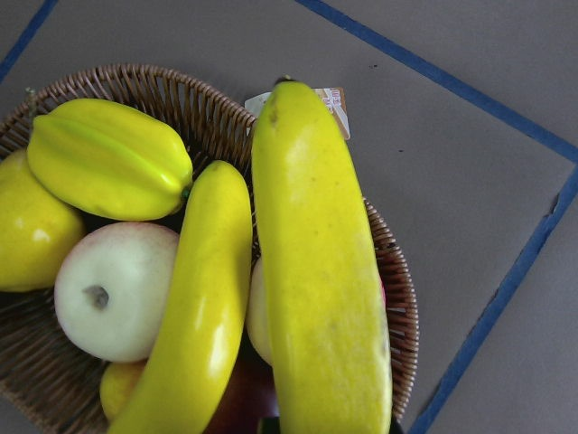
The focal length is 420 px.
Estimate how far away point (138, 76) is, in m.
0.271
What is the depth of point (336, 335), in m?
0.116
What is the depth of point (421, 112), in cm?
29.6
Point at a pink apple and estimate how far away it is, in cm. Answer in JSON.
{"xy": [113, 279], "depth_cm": 21.8}
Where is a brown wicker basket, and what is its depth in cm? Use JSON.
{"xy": [49, 379], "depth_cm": 26.7}
